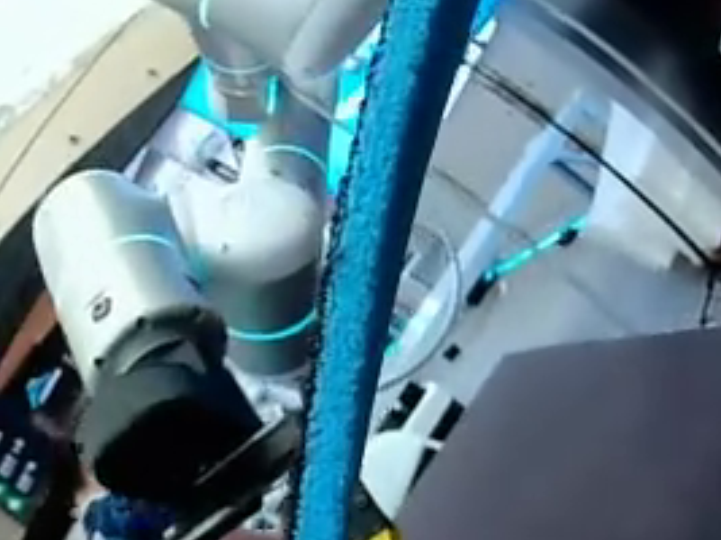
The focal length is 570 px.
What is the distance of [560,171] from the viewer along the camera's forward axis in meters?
2.965

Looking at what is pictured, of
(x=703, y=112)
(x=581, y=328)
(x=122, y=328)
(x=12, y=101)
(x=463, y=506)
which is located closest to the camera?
(x=122, y=328)

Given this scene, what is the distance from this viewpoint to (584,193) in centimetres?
296.8

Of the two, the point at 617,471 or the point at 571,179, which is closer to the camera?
the point at 617,471

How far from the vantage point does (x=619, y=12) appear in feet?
5.010

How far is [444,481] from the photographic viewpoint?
0.845m

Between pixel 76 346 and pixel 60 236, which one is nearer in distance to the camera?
pixel 76 346

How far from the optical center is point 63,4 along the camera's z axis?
441.4 centimetres

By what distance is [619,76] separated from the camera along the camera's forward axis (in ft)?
5.270

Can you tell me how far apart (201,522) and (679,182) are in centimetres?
192.7

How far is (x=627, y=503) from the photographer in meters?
0.402

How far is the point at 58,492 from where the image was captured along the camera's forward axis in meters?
5.278

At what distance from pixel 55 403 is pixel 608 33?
5.959 metres

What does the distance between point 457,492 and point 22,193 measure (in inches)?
227.01

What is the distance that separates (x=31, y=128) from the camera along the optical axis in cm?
493.8

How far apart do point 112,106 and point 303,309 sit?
613.2 cm

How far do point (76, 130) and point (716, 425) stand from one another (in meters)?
6.238

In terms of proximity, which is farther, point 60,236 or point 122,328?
point 60,236

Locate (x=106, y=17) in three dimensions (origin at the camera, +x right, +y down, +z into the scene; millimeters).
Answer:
(-2352, -2695, 4951)

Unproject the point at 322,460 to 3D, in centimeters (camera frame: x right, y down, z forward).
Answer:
(-0.4, 2.0, 5.9)

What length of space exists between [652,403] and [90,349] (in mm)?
467

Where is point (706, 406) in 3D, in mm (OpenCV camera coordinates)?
(282, 89, 394)

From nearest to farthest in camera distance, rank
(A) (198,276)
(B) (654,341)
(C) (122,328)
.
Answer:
(C) (122,328), (A) (198,276), (B) (654,341)
